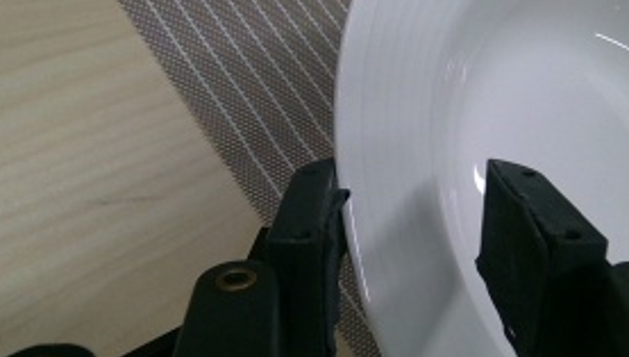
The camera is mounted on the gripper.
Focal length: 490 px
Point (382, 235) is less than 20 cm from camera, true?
yes

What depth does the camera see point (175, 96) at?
22.5 cm

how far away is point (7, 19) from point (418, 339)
21.3 cm

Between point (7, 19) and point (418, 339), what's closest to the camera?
point (418, 339)

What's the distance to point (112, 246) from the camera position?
18.8 cm

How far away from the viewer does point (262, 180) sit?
22.0 cm

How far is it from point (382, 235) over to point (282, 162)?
13.5 cm

